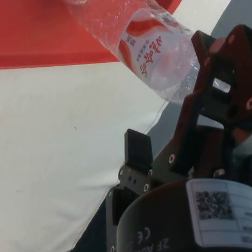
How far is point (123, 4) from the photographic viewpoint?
311mm

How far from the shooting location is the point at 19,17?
356 millimetres

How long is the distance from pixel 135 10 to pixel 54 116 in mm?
270

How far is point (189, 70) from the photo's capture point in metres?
0.281

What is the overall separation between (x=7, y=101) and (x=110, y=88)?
0.195 m

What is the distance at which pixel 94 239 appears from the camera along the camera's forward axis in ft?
3.677

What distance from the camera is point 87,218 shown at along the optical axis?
101.7cm

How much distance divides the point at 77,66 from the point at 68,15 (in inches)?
3.62

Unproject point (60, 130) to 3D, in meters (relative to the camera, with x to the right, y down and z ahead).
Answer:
(-0.111, 0.008, 0.570)

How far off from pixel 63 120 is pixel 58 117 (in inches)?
0.63

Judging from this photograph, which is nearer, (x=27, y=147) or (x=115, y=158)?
(x=27, y=147)

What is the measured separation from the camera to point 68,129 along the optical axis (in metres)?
0.584

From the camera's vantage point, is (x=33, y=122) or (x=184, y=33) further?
(x=33, y=122)

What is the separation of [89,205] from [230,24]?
0.765m

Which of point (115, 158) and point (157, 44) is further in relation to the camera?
point (115, 158)

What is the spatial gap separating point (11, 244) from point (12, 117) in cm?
42.9

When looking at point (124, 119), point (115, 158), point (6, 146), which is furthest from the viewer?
point (115, 158)

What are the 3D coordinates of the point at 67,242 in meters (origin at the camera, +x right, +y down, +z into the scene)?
(-0.183, 0.364, 1.047)

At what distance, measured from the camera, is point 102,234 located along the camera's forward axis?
43.16 inches

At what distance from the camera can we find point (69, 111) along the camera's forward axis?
1.792 ft

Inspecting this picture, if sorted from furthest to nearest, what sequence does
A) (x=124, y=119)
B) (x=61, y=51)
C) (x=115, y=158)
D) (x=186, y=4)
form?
(x=115, y=158), (x=124, y=119), (x=186, y=4), (x=61, y=51)

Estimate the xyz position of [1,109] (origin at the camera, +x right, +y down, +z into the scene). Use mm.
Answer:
(-161, -21, 440)

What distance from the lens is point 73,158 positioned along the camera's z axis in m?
0.672
